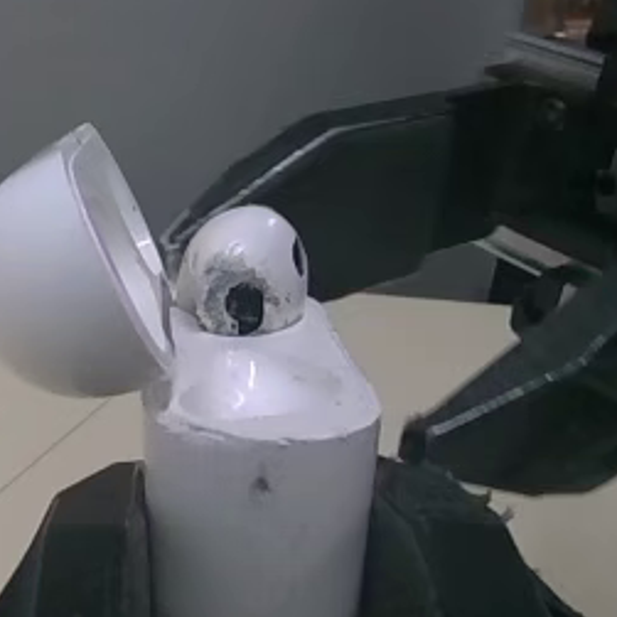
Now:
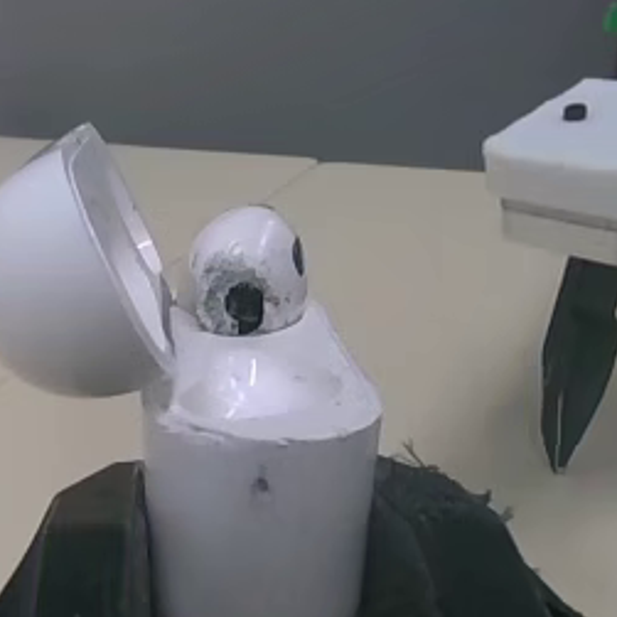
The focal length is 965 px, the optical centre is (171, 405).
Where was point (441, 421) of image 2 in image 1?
hidden
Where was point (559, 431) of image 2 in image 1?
hidden
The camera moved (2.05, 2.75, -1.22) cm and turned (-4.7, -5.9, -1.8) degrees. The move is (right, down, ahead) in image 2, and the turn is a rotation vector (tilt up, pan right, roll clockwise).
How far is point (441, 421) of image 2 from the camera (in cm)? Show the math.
In image 1: hidden, so can't triangulate
Estimated depth: about 33.2 cm
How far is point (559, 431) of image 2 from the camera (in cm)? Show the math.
In image 1: hidden, so can't triangulate
Estimated depth: about 29.5 cm
